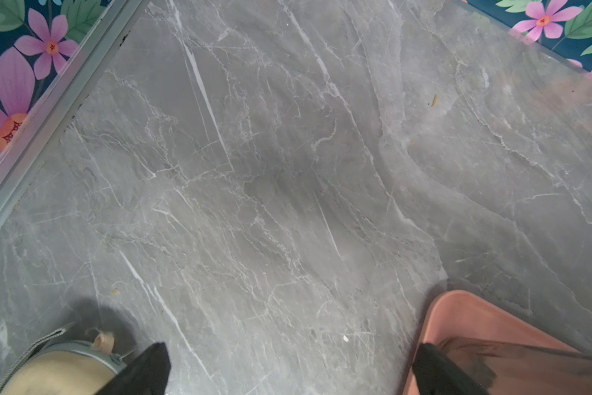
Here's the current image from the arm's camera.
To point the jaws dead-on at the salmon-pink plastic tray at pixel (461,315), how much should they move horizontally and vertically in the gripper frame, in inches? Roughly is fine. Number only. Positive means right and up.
+6, -4

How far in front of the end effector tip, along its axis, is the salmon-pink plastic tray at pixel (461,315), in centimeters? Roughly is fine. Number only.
12

